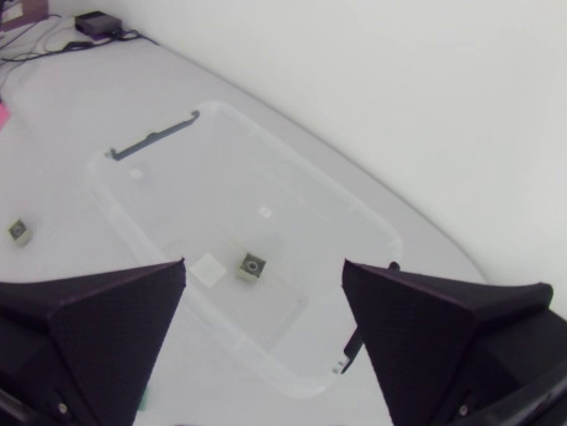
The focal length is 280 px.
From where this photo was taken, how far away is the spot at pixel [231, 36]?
roughly 24 in

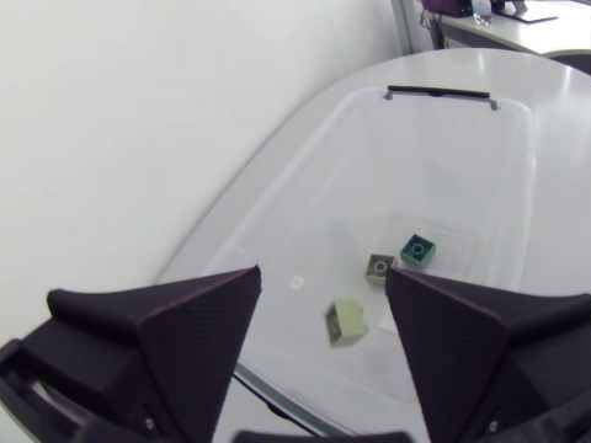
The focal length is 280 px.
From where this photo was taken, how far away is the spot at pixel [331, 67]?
roughly 29 in

